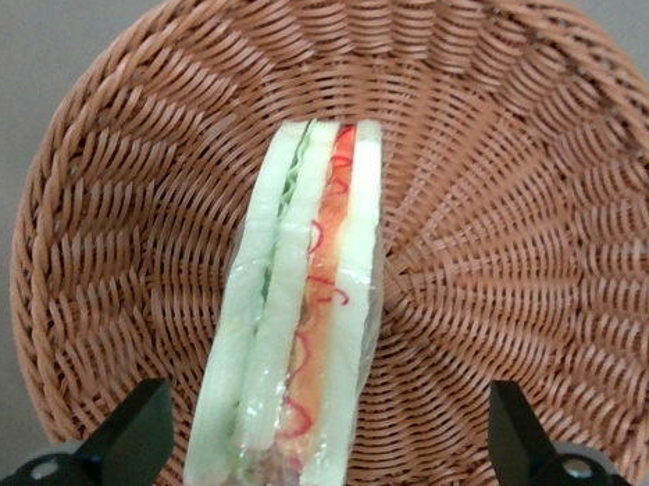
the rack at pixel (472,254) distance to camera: Not found
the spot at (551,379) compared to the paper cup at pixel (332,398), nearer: Not in this picture
the spot at (103,386) to the spot at (89,297) dist: 41 mm
the basket at pixel (538,179) observed depth: 256 mm
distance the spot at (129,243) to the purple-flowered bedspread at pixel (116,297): No purple-flowered bedspread in this image
the sandwich at pixel (293,318) camera range: 174 mm
